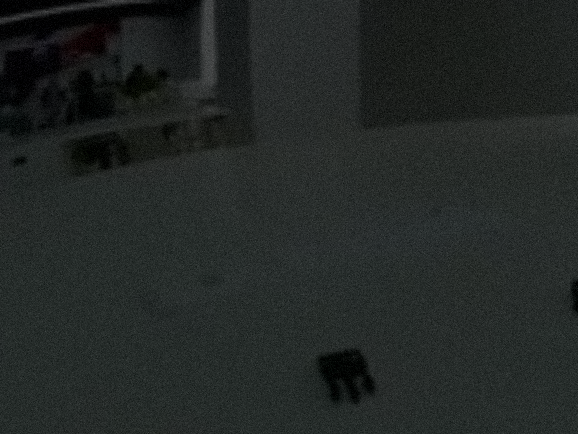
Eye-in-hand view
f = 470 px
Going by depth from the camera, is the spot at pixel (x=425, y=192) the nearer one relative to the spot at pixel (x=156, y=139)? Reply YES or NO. YES
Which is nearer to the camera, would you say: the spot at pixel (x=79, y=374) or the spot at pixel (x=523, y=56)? The spot at pixel (x=79, y=374)
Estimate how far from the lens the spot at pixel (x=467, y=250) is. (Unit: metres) 0.309 meters
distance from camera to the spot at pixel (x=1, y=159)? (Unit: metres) 1.772 meters
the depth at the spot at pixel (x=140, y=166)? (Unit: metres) 0.778 meters
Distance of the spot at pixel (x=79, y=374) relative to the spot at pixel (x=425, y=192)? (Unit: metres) 0.364 meters
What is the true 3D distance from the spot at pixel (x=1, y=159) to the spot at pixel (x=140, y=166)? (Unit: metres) 1.436 meters
